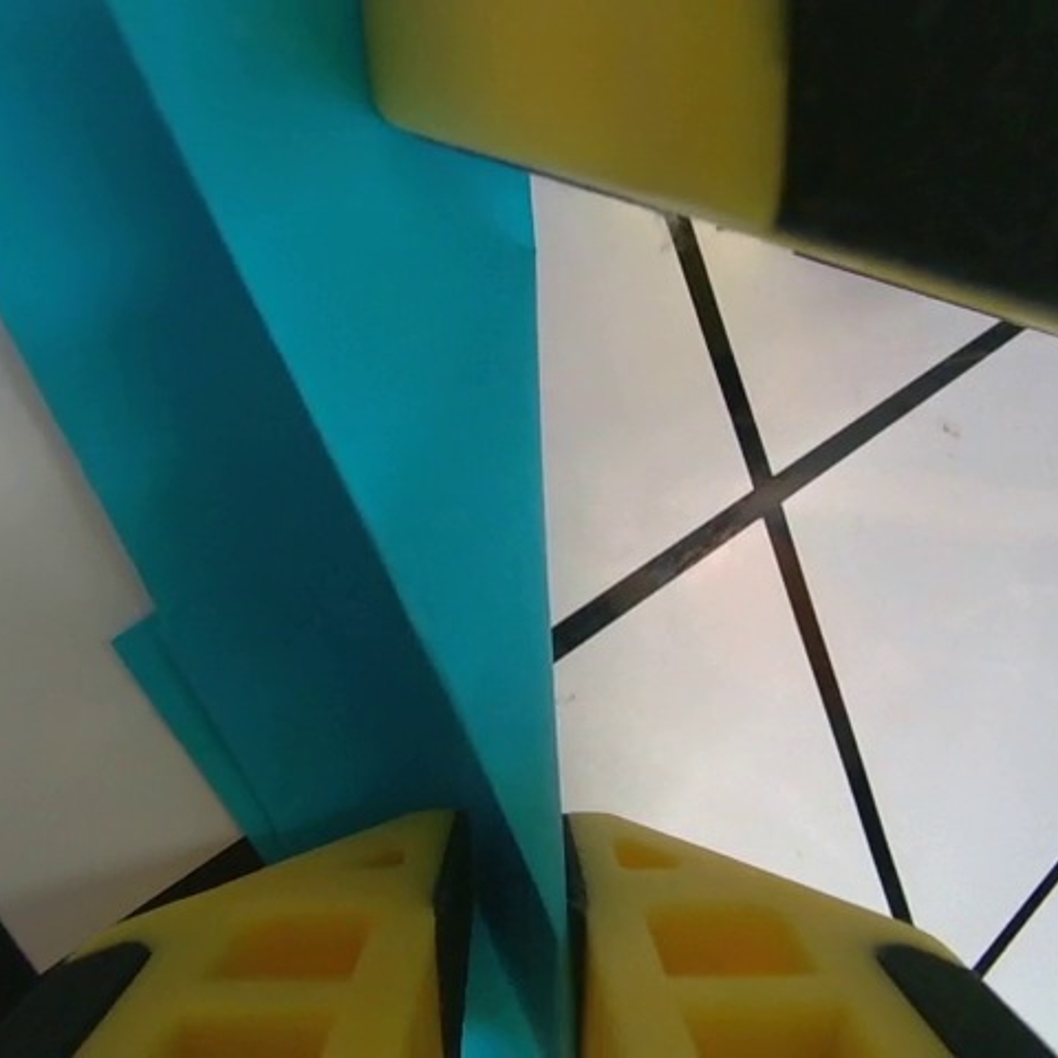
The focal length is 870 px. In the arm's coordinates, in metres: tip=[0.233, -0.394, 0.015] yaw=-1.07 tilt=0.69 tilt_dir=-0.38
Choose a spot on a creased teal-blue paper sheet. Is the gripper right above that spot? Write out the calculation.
Creased teal-blue paper sheet: at (287, 375)
Going straight down, the gripper lands at: (485, 833)
Error right in the picture ≈ -0.029 m
Error up in the picture ≈ 0.048 m
Picture right, in the arm's axes = (cos(yaw), sin(yaw)) = (cos(-1.07), sin(-1.07)) = (0.480, -0.877)
Picture up, in the arm's axes = (-sin(yaw), cos(yaw)) = (0.877, 0.480)
Move = error right * picture right + error up * picture up = -0.029 * (0.480, -0.877) + 0.048 * (0.877, 0.480) = (0.028, 0.048) m
Goal = tip + move = (0.233, -0.394) + (0.028, 0.048) = (0.261, -0.346) m
Length of the move = sqrt(0.028^2 + 0.048^2) = 0.056 m
Lined up (within 0.02 m)? 0.056 >= 0.02, so no
